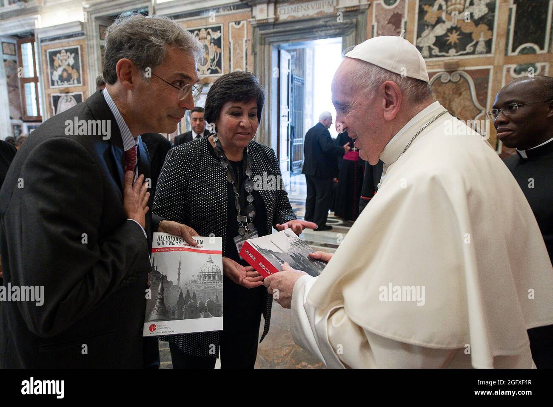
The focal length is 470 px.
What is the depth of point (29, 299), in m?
1.017
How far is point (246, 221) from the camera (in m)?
1.564
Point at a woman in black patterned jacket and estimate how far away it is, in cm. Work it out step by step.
Location: (217, 215)
Edge pixels: (226, 366), (230, 73)
Span in pixels = √((230 - 226)² + (366 - 73)²) = 293 px
Physical span ≈ 97.2 cm
Distance = focal length × physical span / span in pixels = 470 × 97.2 / 293 = 155.9 cm
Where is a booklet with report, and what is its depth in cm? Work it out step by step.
Location: (184, 285)
Edge pixels: (177, 333), (195, 237)
Span in pixels = √((195 - 177)² + (333 - 237)²) = 98 px
Physical span ≈ 27.1 cm
Distance = focal length × physical span / span in pixels = 470 × 27.1 / 98 = 130.0 cm
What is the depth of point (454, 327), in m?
0.995
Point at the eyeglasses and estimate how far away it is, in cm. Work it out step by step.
Location: (186, 90)
Edge pixels: (151, 73), (200, 94)
Span in pixels = √((200 - 151)² + (94 - 73)²) = 53 px
Physical span ≈ 14.0 cm
Distance = focal length × physical span / span in pixels = 470 × 14.0 / 53 = 124.2 cm
